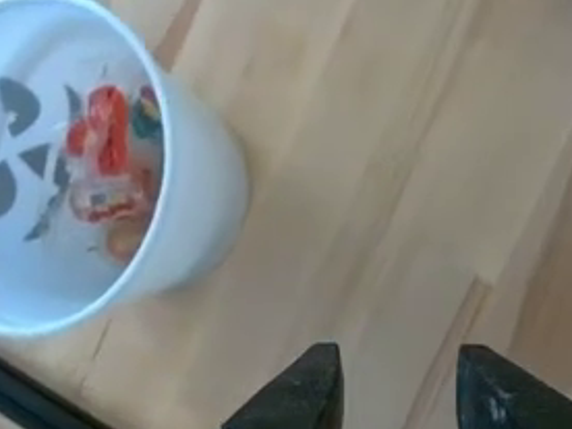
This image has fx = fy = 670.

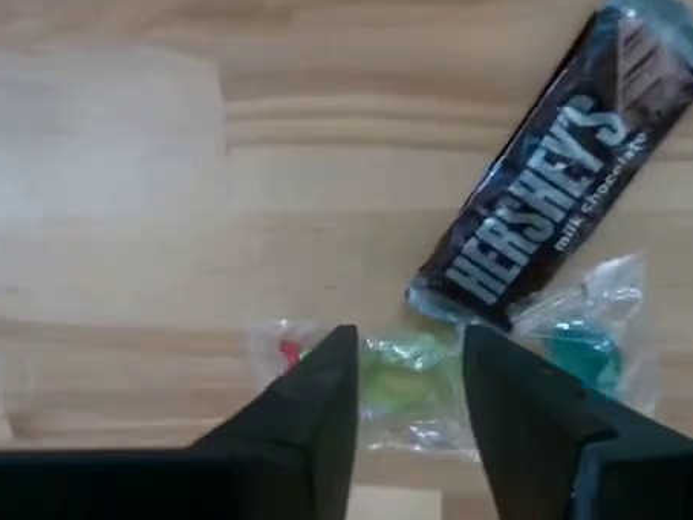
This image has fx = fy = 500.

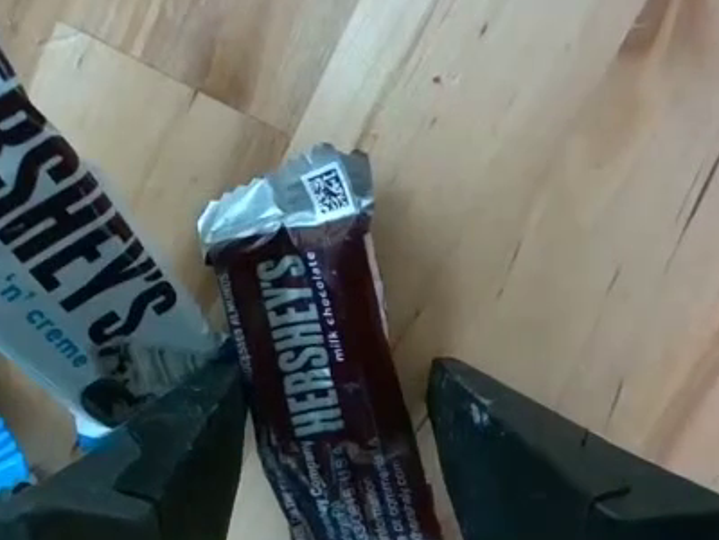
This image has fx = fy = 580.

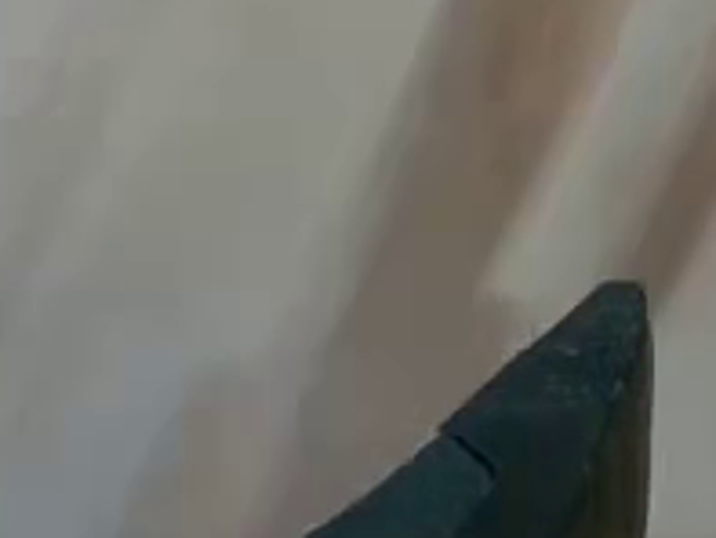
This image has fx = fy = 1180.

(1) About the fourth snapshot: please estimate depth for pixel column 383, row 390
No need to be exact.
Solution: 0.32 metres
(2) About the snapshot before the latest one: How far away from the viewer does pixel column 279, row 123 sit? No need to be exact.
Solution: 0.08 metres
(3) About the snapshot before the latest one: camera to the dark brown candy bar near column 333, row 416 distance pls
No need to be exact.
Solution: 0.09 metres
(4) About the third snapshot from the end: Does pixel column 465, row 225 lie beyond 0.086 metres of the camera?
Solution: Yes
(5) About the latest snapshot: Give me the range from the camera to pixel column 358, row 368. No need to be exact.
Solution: 0.32 metres
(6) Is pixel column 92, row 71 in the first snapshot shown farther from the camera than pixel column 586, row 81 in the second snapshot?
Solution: Yes
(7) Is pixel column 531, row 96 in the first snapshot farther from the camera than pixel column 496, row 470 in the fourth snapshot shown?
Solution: Yes
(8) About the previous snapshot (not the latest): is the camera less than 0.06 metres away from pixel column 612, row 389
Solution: No
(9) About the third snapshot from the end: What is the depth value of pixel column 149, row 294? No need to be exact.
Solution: 0.15 metres
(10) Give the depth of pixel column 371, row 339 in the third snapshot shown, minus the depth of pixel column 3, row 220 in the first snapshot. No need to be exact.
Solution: -0.28 metres
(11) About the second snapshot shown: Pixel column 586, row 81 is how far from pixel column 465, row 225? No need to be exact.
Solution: 0.04 metres
